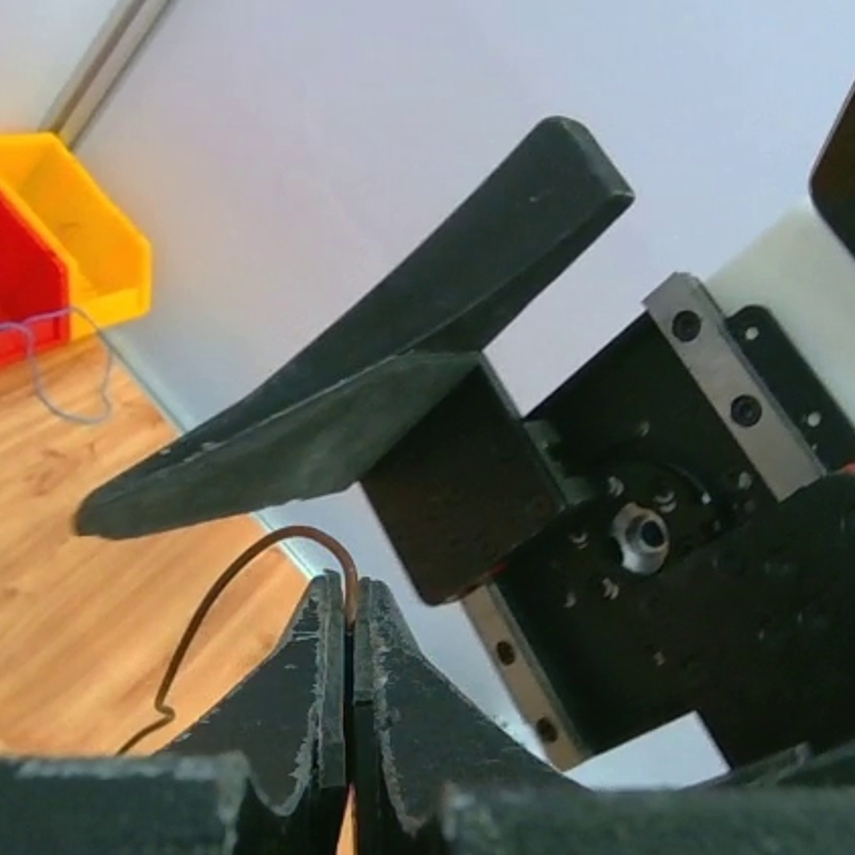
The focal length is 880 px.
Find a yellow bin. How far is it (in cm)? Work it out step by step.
Pixel: (63, 204)
Edges: (14, 135), (140, 314)
Span in the image = sqrt((140 - 14)**2 + (314 - 135)**2) = 219 px
True span ~ 19.1 cm
Depth = focal length * true span / span in the image = 880 * 19.1 / 219 = 76.7 cm
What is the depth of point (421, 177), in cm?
74.3
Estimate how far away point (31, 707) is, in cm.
58.2
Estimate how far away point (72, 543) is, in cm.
67.9
